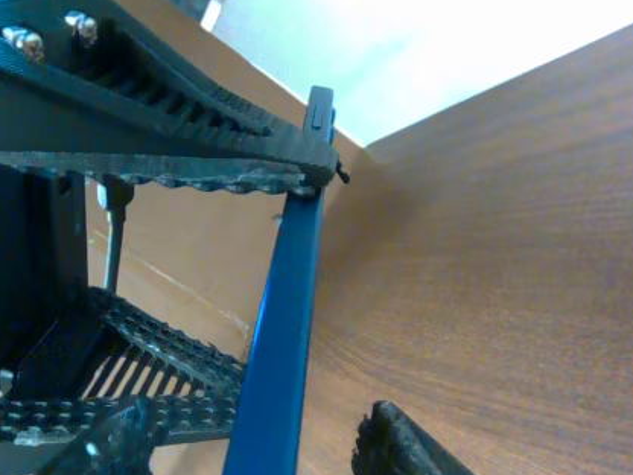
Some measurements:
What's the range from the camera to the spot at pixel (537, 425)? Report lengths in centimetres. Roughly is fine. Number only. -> 34
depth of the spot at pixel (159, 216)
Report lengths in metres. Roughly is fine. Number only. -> 0.78
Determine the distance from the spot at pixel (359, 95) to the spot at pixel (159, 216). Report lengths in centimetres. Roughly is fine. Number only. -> 39
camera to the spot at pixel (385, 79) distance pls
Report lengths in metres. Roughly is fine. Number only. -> 0.77
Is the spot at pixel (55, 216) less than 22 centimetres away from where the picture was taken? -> yes
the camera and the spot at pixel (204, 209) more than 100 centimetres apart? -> no
